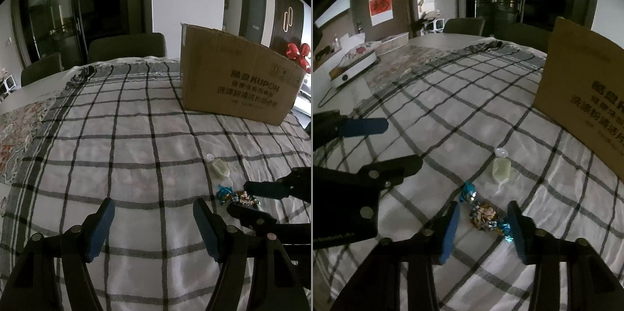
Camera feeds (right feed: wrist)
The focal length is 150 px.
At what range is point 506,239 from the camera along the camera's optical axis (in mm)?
109

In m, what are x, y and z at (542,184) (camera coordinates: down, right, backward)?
(0.030, 0.076, -0.137)

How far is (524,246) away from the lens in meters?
0.064

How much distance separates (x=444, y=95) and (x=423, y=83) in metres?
0.080

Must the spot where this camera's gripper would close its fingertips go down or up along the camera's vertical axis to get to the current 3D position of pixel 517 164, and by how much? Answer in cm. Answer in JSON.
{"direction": "up", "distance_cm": 3.5}

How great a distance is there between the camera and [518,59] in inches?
13.52

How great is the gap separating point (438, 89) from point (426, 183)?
18.0 centimetres

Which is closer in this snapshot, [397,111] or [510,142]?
[510,142]

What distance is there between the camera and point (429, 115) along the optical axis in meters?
0.206

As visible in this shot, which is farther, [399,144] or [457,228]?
[399,144]

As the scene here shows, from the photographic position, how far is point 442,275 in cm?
9.5

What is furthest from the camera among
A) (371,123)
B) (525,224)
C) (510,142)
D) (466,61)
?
(466,61)

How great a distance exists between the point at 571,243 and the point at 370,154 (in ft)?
0.773

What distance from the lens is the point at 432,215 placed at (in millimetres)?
127

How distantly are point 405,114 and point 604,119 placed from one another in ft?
0.910

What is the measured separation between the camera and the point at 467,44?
0.459 meters

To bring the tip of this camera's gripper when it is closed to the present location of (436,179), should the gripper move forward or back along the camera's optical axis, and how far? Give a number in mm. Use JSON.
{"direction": "forward", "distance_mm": 22}

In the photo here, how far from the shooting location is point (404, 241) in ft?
0.226

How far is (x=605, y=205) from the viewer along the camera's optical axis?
0.369 ft

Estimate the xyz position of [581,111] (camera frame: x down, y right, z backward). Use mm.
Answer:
(-58, 140, -139)

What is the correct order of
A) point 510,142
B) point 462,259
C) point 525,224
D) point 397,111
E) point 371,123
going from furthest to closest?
point 397,111
point 510,142
point 371,123
point 462,259
point 525,224

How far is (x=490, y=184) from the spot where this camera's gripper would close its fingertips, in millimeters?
22

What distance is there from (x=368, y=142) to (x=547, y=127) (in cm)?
26.3

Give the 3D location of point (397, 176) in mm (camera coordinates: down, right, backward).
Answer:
(14, -48, -91)

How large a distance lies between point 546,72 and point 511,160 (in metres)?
0.125

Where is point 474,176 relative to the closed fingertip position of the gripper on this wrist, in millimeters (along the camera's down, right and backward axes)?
(-23, -9, -22)
